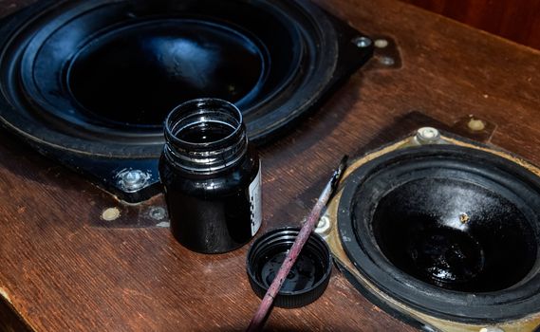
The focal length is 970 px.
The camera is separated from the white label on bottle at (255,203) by 48.3 centimetres.
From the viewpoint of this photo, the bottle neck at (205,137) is 48.4 centimetres away.
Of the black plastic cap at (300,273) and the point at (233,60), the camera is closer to the black plastic cap at (300,273).
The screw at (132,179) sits 51.2 centimetres from the camera.
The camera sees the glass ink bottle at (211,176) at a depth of 45.5 centimetres.
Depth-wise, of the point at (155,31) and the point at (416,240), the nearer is the point at (416,240).
